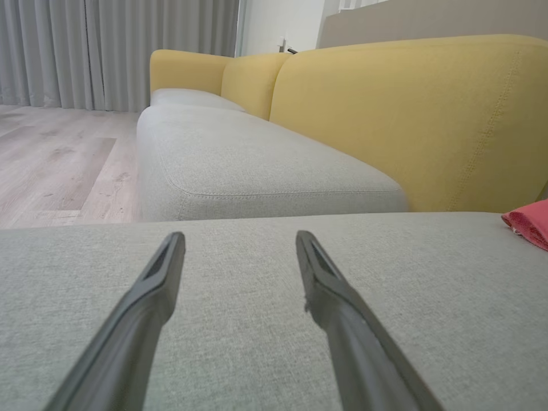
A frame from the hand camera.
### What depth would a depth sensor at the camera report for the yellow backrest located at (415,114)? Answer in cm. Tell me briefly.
It's roughly 71.7 cm from the lens.

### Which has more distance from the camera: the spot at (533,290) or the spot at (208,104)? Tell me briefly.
The spot at (208,104), I'd say.

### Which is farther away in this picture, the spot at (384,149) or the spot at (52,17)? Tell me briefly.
The spot at (52,17), it's more distant.

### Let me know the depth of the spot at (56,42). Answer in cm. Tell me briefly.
Approximately 251.0 cm.

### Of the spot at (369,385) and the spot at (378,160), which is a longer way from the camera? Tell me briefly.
The spot at (378,160) is the farther one.

